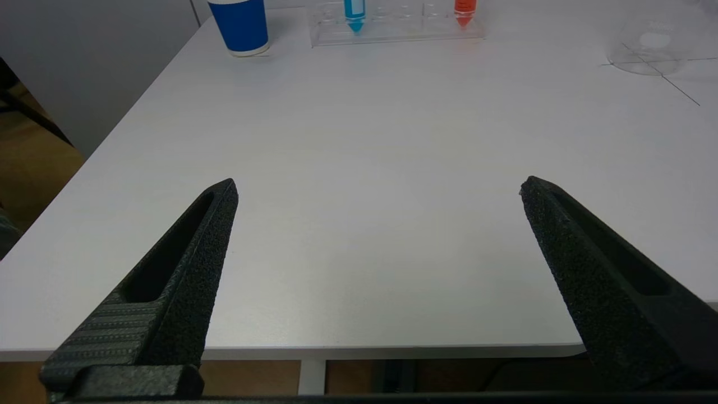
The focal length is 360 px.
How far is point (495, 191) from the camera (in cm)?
29.9
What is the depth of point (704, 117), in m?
0.349
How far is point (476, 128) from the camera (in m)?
0.360
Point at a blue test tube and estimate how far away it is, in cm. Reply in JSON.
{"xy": [355, 17], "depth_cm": 50.7}
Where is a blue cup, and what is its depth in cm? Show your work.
Pixel: (240, 17)
Edges: (219, 29), (266, 23)
Size in the image = √((266 − 219)² + (29 − 23)²) = 47 px
Real size ≈ 6.2 cm
Distance = focal length × real size ÷ size in the image = 360 × 6.2 ÷ 47 = 47.5 cm
